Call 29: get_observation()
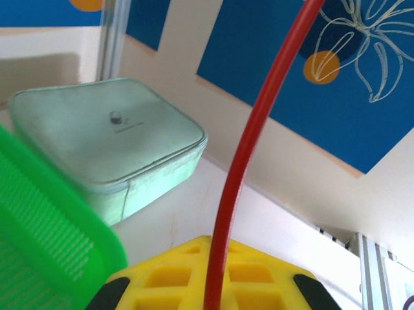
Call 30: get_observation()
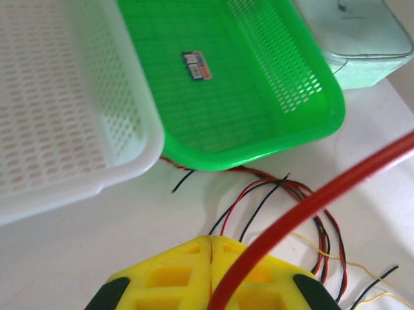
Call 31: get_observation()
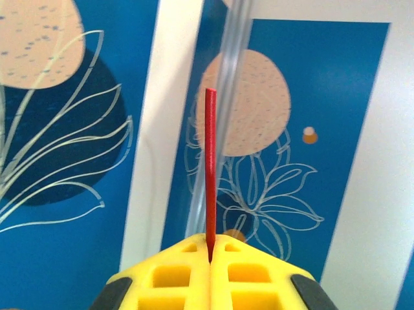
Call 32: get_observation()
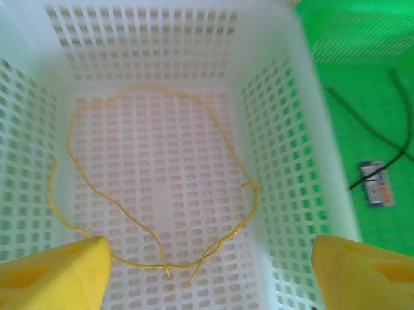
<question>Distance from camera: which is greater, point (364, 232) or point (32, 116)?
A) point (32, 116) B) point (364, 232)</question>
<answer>B) point (364, 232)</answer>
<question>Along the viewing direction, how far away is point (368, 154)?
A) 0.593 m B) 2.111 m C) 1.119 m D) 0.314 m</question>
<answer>D) 0.314 m</answer>
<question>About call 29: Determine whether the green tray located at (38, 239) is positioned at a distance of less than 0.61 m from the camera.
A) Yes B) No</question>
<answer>A) Yes</answer>
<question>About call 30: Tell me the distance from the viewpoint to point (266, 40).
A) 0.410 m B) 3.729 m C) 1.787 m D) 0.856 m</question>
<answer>A) 0.410 m</answer>
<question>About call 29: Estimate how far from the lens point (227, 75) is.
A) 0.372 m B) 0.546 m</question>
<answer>B) 0.546 m</answer>
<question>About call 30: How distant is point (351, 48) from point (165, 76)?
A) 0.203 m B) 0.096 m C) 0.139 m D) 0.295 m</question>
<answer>D) 0.295 m</answer>
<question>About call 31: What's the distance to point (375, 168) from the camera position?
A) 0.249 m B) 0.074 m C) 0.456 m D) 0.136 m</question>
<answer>C) 0.456 m</answer>
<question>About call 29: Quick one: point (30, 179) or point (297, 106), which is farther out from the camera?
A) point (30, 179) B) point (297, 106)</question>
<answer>B) point (297, 106)</answer>
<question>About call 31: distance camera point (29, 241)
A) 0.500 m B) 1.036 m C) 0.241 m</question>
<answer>C) 0.241 m</answer>
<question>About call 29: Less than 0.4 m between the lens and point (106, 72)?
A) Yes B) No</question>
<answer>B) No</answer>
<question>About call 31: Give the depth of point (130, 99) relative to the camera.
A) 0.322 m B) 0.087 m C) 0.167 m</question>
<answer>A) 0.322 m</answer>
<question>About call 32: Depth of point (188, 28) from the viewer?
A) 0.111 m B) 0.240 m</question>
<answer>B) 0.240 m</answer>
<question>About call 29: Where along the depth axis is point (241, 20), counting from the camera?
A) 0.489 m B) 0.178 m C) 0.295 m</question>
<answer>A) 0.489 m</answer>
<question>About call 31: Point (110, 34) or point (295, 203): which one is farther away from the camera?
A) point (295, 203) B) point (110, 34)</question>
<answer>A) point (295, 203)</answer>
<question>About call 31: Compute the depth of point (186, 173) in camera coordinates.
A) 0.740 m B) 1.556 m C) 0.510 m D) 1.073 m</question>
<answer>C) 0.510 m</answer>
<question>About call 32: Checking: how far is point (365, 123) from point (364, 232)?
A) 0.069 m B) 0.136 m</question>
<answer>B) 0.136 m</answer>
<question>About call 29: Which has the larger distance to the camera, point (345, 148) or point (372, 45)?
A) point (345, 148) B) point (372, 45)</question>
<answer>A) point (345, 148)</answer>
